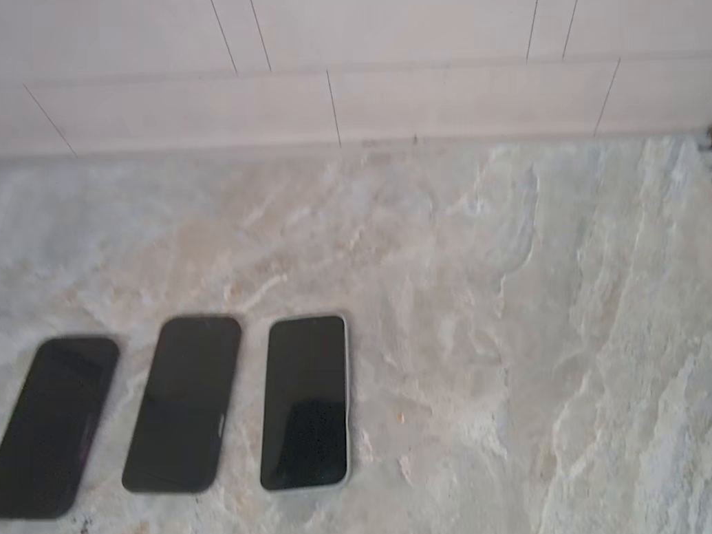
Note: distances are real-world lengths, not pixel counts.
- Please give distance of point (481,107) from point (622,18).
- 15.2 centimeters
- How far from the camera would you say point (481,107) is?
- 53.9 centimeters
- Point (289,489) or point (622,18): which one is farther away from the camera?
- point (622,18)
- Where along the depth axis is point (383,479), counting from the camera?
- 35.4 centimeters
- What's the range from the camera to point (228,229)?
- 52.7 centimeters
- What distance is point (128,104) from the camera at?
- 58.0 centimeters
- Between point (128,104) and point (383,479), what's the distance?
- 47.9 centimeters
